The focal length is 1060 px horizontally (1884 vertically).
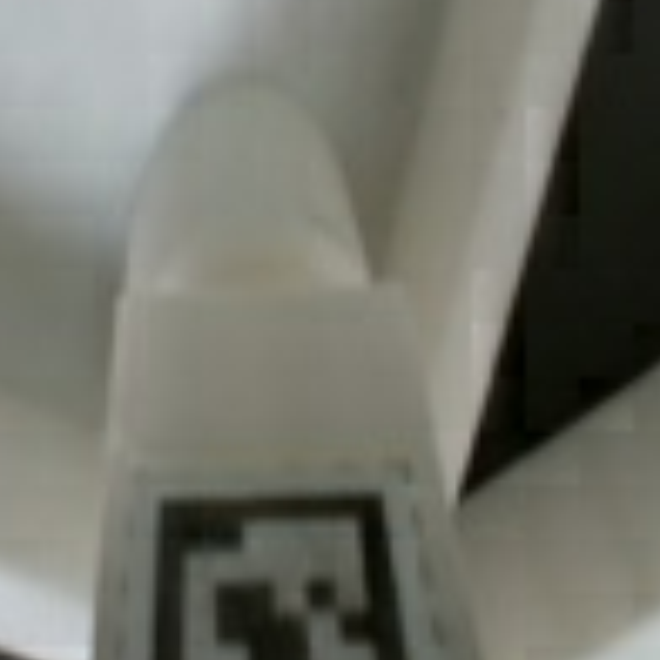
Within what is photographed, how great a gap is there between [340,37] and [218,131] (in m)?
0.018

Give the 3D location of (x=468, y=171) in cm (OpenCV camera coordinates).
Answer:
(1.7, -1.1, 13.9)

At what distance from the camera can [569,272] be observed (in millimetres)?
166

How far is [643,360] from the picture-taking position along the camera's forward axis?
172mm

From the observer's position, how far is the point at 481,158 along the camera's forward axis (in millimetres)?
136

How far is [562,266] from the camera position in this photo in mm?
165

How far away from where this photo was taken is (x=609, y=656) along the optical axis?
0.485 ft

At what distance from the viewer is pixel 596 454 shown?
168mm

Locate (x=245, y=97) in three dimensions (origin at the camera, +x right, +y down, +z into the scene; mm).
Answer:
(-12, -18, 146)

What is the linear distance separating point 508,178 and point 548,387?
0.144ft

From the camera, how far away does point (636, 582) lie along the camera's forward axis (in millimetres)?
152

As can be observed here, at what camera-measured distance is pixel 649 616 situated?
0.148 m

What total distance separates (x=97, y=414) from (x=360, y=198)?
4.3 cm

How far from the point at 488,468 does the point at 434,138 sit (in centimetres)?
3.7

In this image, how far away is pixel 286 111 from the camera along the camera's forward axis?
0.147 metres

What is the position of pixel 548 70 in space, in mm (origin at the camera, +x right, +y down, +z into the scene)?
(25, -17, 128)
